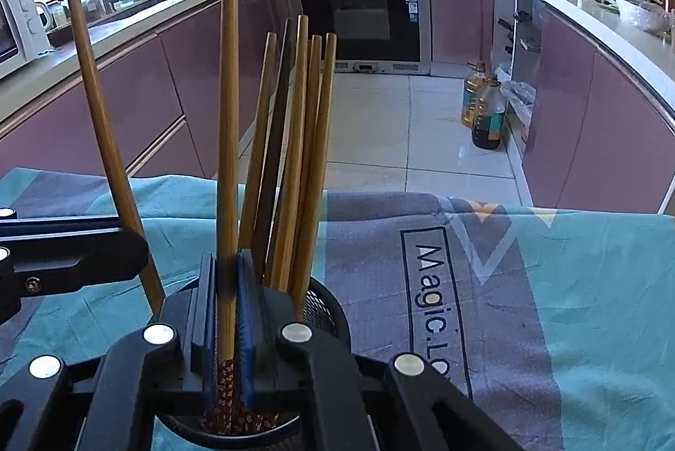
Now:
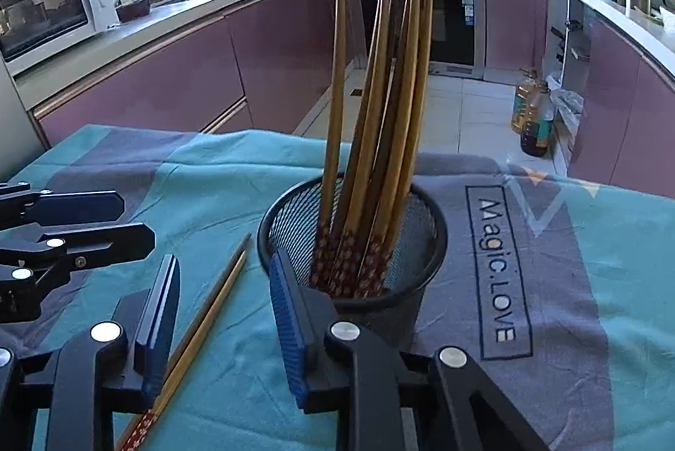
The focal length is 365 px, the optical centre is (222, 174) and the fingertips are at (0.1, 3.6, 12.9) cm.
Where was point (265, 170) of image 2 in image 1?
[182, 224]
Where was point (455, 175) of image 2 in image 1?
[389, 218]
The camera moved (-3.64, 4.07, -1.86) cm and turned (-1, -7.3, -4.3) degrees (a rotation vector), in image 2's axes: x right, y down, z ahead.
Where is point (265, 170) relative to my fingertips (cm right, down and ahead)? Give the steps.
In image 1: (182, 224)
Lens distortion: small
Corrected for the turn = (182, 224) rotated by (1, 7.3, 4.3) degrees = (225, 216)
Parallax in y = 216 - 170 = 46 px
Pixels from centre = 216 - 174 = 42 px
Depth = (focal length · move down - pixels from centre · move ahead) / parallax = (365 · 4.07 - 42 · (-1.86)) / 46 = (1485.55 - (-78.12)) / 46 = 1563.67 / 46 = 34.0 cm
Right of the camera = (x - centre x) · depth / focal length = (265 - 222) · 34.0 / 365 = 4.0 cm
Down from the camera = (y - centre y) · depth / focal length = (170 - 174) · 34.0 / 365 = -0.4 cm
From the fingertips = (right, down, depth) - fingertips = (4.0, -0.4, 34.0) - (0.1, 3.6, 12.9) = (3.9, -4.0, 21.1) cm
Would the fingertips close on that exact spot? no
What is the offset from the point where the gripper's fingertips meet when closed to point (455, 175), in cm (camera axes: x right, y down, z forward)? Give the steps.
In image 1: (389, 218)
Lens distortion: too large to triangulate
Estimated depth ≈ 26.4 cm
Right of the camera ≈ 19.8 cm
Down from the camera ≈ 0.1 cm
From the fingertips = (right, down, depth) - fingertips = (19.8, 0.1, 26.4) - (0.1, 3.6, 12.9) = (19.7, -3.5, 13.5) cm
Would the fingertips close on that exact spot? no
